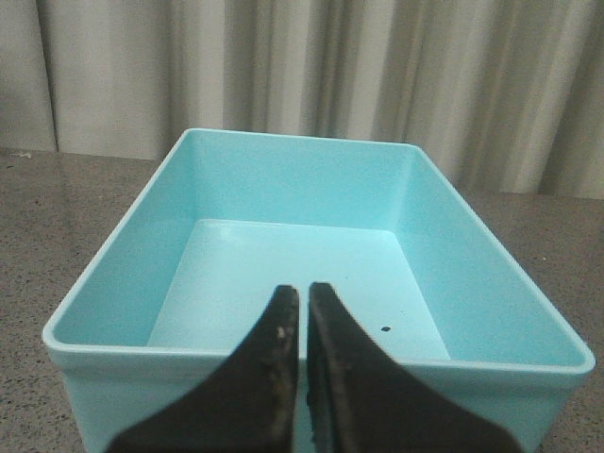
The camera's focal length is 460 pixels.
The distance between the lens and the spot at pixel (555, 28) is 60.1 cm.
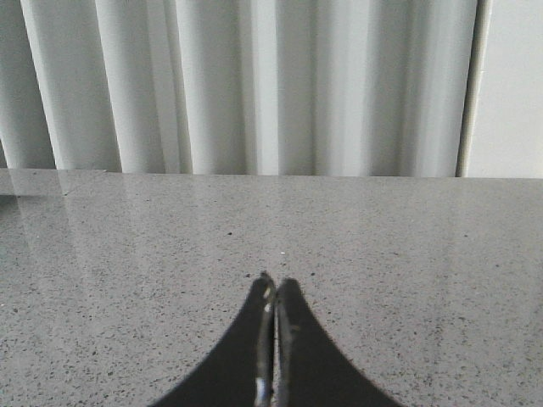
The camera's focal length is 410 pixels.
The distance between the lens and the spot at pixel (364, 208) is 52.9 cm.
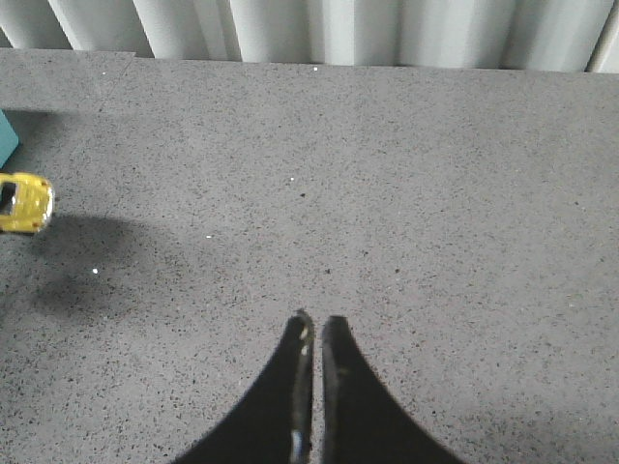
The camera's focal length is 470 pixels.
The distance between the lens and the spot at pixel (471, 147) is 49.6 cm.
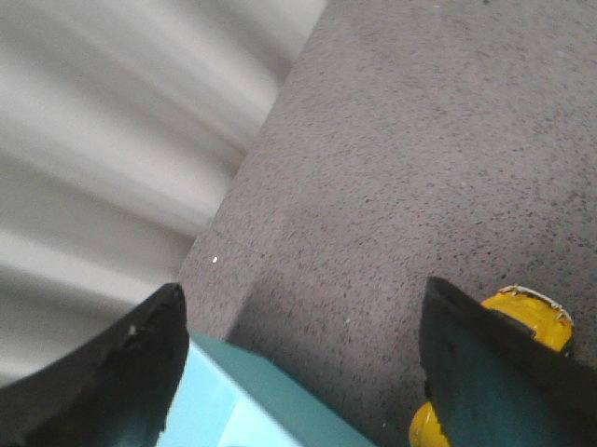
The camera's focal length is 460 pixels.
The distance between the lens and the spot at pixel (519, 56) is 33.5 cm.
